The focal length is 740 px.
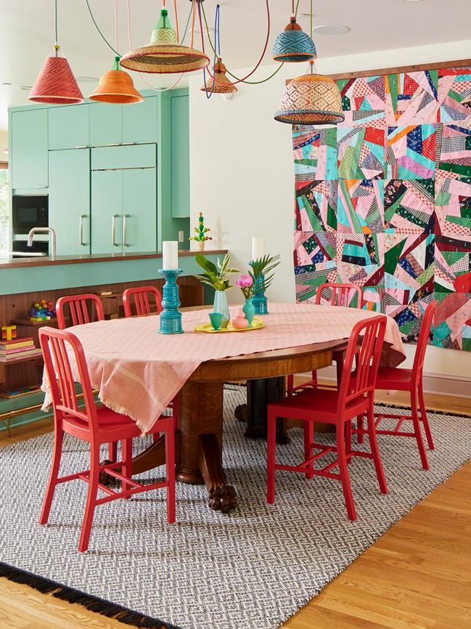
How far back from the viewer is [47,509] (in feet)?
9.59

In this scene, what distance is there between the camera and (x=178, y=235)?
7041mm

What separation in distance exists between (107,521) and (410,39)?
380cm

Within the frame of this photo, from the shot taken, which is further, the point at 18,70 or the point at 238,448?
the point at 18,70

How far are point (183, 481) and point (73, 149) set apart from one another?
4.93m

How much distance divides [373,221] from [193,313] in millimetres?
2041

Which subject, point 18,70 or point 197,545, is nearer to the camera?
point 197,545

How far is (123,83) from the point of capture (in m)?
3.36

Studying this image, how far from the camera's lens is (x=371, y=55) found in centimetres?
541

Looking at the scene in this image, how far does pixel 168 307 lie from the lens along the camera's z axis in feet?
10.9

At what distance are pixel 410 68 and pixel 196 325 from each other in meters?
2.86

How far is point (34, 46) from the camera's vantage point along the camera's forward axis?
17.0ft

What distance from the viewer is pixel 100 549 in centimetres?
273

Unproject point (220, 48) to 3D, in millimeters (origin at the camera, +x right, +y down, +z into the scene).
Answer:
(-105, -1928, 5269)

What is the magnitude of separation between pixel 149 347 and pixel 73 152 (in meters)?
4.96

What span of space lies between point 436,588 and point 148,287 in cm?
241

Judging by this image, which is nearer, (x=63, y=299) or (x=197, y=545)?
(x=197, y=545)

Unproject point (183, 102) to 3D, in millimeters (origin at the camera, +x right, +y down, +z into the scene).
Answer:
(-482, -1982, 6822)

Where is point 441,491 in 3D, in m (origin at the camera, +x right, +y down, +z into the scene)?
(0.93, 0.80, 3.37)

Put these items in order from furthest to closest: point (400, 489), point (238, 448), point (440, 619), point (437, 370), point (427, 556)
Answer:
point (437, 370) > point (238, 448) > point (400, 489) > point (427, 556) > point (440, 619)

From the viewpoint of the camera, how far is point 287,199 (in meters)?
5.86

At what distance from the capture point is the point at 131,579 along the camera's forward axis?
2.50 metres

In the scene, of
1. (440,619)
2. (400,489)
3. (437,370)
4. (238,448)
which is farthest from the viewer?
(437,370)
